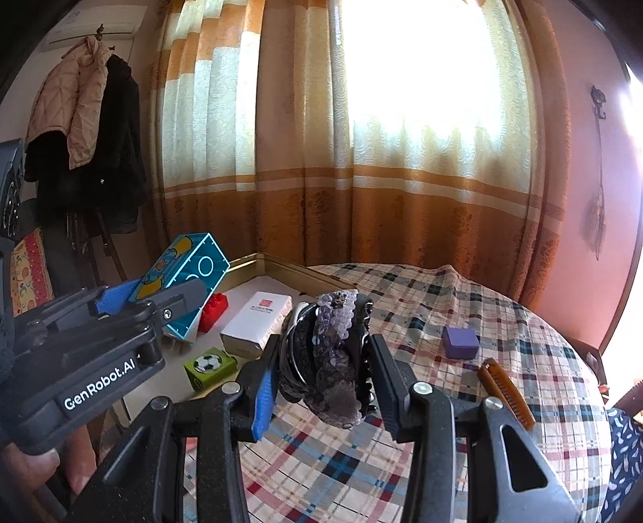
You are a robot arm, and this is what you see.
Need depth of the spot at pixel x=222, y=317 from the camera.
roughly 30.4 cm
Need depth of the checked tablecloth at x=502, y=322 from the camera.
roughly 28.8 cm
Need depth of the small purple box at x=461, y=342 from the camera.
roughly 24.5 cm
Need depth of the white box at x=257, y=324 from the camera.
roughly 21.2 cm
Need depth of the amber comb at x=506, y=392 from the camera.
roughly 17.3 cm
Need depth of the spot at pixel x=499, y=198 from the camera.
roughly 52.2 cm
